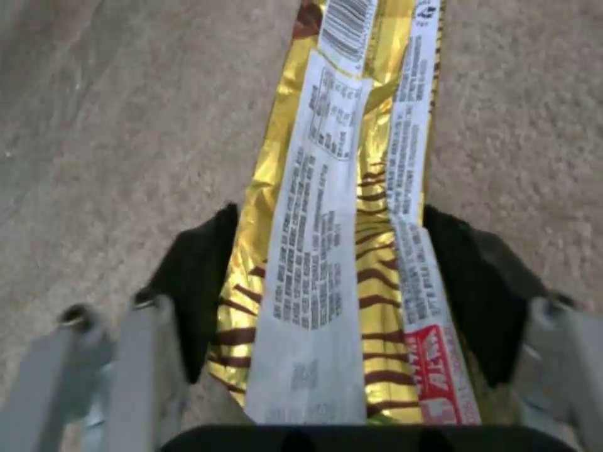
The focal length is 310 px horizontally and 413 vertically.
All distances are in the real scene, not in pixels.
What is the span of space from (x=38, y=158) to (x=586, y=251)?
0.286 m

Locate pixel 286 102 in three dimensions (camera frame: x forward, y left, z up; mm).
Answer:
(133, 6, 41)

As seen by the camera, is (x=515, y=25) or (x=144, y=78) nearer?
(x=515, y=25)

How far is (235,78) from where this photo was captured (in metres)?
0.174

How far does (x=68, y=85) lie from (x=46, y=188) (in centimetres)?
6.3

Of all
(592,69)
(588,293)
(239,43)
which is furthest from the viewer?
(239,43)

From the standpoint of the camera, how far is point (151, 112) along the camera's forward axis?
0.600 ft

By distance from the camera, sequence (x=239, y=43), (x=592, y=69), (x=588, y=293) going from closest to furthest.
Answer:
(x=588, y=293)
(x=592, y=69)
(x=239, y=43)

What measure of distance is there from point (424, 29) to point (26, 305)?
8.76 inches

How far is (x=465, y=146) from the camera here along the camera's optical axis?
130 millimetres

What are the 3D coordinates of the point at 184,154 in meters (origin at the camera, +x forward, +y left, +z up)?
(0.166, 0.063, 0.030)

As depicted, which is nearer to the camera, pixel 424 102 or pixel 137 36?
pixel 424 102

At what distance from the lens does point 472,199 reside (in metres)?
0.122

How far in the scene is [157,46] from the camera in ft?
0.661

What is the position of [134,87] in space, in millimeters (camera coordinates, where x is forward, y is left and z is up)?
(194, 106, 67)

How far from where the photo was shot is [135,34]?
212 millimetres

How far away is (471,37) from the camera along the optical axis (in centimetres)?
14.7

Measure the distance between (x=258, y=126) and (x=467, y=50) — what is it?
4.15 inches

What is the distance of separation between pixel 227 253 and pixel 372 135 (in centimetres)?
7.0

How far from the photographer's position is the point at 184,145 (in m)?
0.167

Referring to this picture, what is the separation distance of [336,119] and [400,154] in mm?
29

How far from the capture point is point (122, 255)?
15.4 centimetres

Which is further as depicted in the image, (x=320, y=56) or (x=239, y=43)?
(x=239, y=43)
